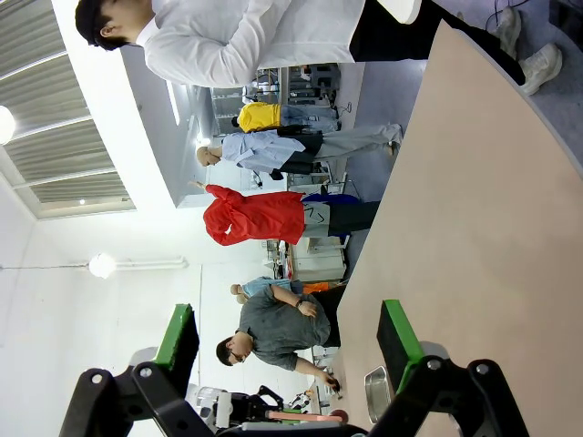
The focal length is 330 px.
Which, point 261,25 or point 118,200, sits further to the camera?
point 118,200

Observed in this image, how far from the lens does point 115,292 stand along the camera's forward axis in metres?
5.02

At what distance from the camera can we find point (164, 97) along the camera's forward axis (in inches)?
136.57

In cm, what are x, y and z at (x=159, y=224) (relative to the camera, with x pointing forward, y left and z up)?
(462.6, 195.7, -1.4)

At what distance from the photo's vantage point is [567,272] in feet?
0.74

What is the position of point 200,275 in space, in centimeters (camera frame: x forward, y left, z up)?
(607.7, 173.8, -99.0)

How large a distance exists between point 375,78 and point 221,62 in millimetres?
2466

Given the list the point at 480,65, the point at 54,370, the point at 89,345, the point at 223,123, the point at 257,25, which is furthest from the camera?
the point at 223,123

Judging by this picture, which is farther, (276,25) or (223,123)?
(223,123)

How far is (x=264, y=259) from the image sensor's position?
6.54 metres

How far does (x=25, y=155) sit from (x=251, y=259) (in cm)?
453.1

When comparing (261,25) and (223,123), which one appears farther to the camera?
(223,123)

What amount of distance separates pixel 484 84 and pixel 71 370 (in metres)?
5.52

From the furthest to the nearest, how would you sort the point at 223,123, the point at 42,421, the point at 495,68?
the point at 223,123 > the point at 42,421 > the point at 495,68

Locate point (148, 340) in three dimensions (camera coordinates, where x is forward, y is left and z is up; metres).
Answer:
(4.692, 2.295, -1.873)

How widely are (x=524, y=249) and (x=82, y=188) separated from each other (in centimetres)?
500.5

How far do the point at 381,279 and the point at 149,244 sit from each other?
4938mm

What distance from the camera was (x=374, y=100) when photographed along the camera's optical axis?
2.98 metres

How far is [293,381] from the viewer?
16.866ft

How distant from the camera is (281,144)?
235.8 centimetres

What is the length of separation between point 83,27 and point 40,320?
4.63 m

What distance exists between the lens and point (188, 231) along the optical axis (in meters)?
5.07

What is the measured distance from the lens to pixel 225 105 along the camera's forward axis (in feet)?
16.77
